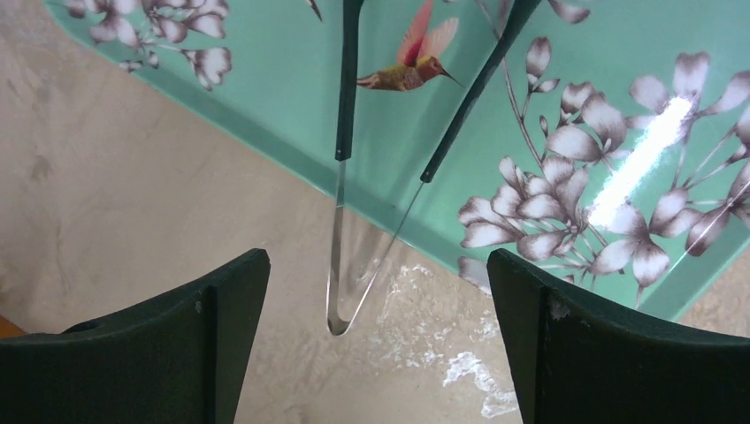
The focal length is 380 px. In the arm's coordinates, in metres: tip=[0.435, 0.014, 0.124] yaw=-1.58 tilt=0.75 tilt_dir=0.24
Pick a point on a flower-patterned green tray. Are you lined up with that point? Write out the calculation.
Flower-patterned green tray: pixel (592, 178)
Going straight down, the gripper lands at: (414, 216)
Gap right in the image ≈ 0.104 m
Gap up in the image ≈ 0.025 m
Image right, in the arm's axes = (cos(yaw), sin(yaw)) = (cos(-1.58), sin(-1.58)) = (-0.009, -1.000)
Image up, in the arm's axes = (-sin(yaw), cos(yaw)) = (1.000, -0.009)
Move = gap right × image right + gap up × image up = 0.104 × (-0.009, -1.000) + 0.025 × (1.000, -0.009) = (0.024, -0.104) m
New position = tip + move = (0.435, 0.014) + (0.024, -0.104) = (0.459, -0.090) m
Distance to move = √(0.024² + (-0.104)²) = 0.107 m
Lined up (within 0.02 m)? 0.107 ≥ 0.02, so no
